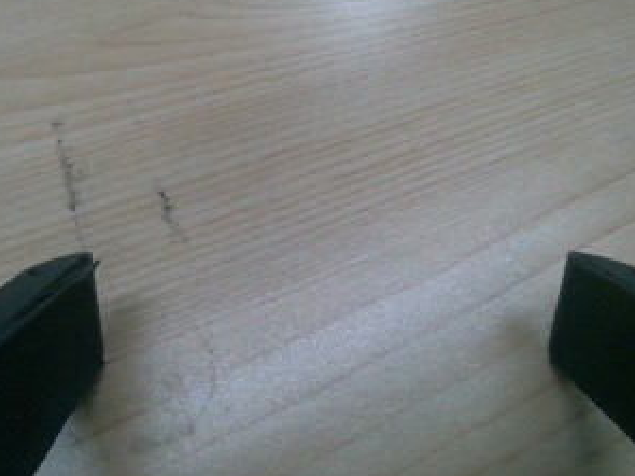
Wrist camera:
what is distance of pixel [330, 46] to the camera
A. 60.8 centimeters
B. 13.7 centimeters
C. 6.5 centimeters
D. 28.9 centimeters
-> B
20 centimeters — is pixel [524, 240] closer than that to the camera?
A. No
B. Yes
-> B
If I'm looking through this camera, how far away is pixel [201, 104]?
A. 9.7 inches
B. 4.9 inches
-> B
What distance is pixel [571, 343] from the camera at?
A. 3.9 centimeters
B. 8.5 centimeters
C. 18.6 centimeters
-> B
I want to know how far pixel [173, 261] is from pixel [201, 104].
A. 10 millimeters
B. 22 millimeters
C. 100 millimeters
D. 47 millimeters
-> D
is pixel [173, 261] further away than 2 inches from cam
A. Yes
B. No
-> A
